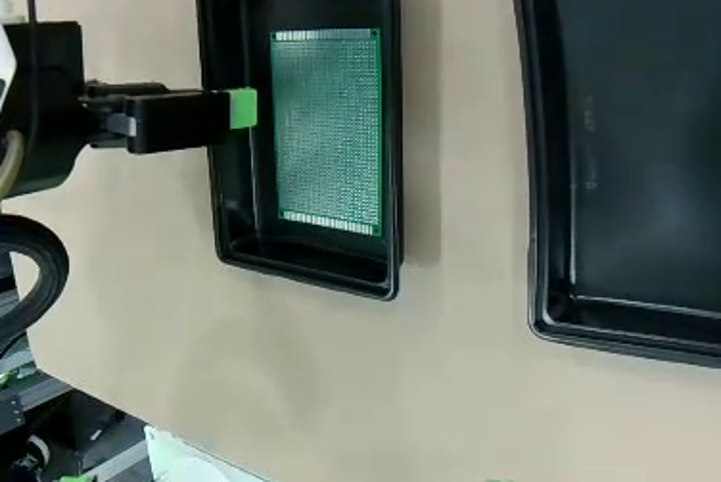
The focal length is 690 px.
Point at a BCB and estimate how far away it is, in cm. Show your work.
Pixel: (326, 131)
Edge pixels: (325, 29), (331, 227)
Span in the image = sqrt((331 - 325)^2 + (227 - 29)^2) = 198 px
Physical span: about 12.0 cm
Distance from the camera = focal length * physical span / span in the image = 690 * 12.0 / 198 = 41.8 cm
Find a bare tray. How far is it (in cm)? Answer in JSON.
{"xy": [672, 112], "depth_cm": 26.6}
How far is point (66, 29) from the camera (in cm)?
31.6
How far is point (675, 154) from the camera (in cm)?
27.1
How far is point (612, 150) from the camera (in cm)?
29.1
